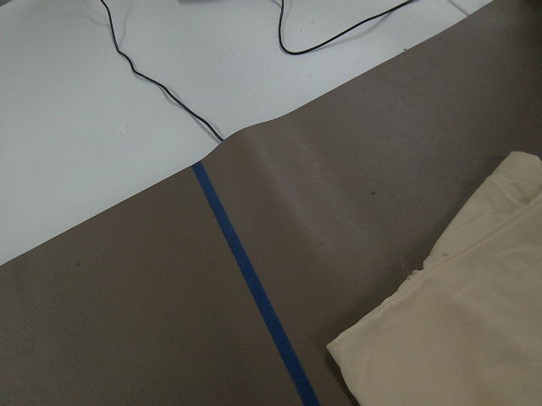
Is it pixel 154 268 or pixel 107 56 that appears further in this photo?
pixel 107 56

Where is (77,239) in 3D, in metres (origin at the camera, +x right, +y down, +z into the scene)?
(-0.180, 0.032, 0.366)

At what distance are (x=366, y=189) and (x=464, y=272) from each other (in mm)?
96

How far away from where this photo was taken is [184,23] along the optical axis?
64.5 centimetres

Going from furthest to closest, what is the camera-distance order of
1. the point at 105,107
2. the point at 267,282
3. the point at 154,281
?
the point at 105,107 > the point at 154,281 > the point at 267,282

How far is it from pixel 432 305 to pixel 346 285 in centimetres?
6.0

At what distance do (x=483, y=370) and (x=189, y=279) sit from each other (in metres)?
0.220

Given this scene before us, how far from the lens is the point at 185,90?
573mm

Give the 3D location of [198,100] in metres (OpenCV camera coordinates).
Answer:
(-0.103, -0.150, 0.560)

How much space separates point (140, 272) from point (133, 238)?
35mm

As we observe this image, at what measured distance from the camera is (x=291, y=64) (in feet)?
1.817

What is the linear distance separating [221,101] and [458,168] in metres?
0.340

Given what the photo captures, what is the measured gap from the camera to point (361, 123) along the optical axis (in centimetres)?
35.7

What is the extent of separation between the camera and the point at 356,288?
291 millimetres

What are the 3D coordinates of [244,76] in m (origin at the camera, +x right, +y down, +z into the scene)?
(-0.039, -0.184, 0.562)

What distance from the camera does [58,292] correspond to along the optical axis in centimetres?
34.4

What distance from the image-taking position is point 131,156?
0.535 metres

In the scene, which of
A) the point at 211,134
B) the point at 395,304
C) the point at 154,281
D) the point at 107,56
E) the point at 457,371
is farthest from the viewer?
the point at 107,56

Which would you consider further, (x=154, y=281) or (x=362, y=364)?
(x=154, y=281)

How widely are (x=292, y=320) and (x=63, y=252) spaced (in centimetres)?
22.4

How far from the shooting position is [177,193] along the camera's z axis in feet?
1.198

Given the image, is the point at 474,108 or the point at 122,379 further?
the point at 474,108

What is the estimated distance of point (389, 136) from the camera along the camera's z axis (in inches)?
13.58
